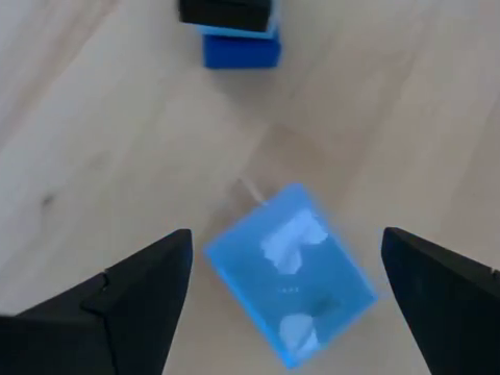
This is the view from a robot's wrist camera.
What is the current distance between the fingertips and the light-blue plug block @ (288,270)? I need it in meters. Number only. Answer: 0.019
